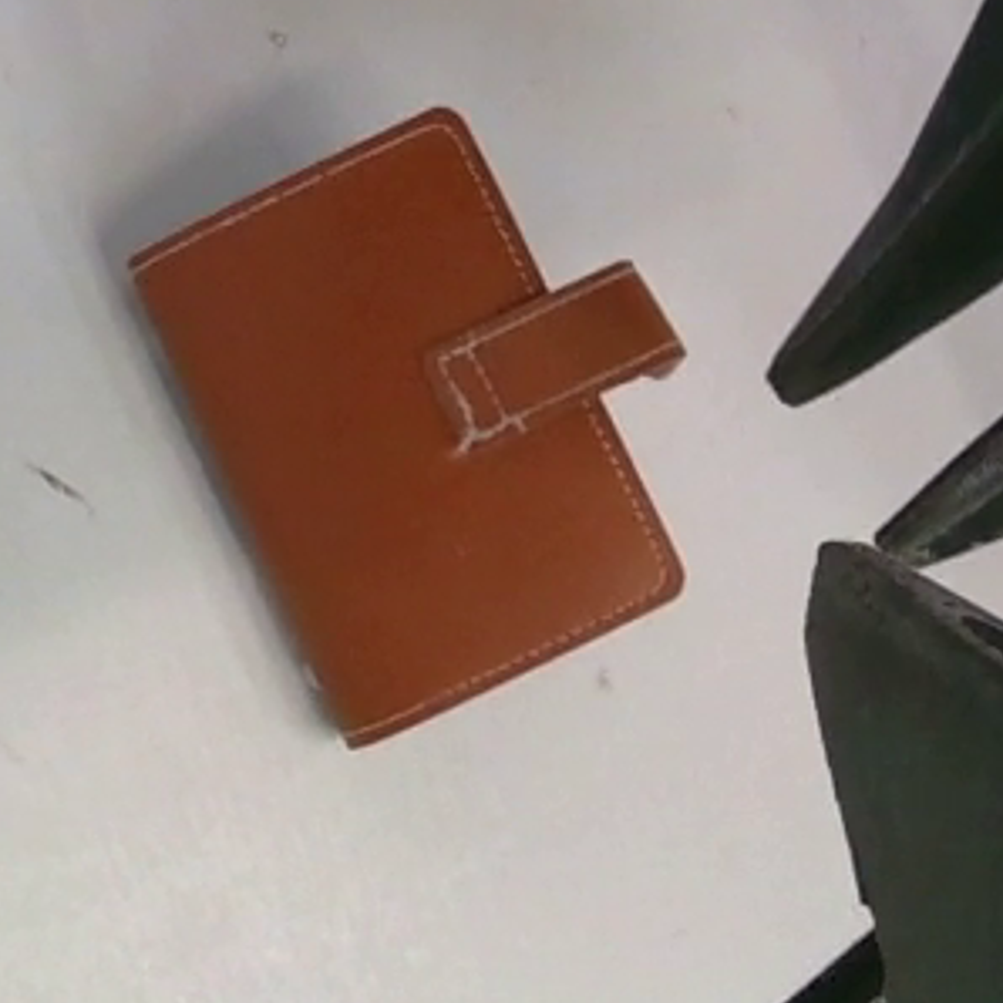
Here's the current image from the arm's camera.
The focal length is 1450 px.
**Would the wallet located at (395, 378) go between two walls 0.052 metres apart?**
no

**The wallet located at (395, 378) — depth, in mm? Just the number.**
275

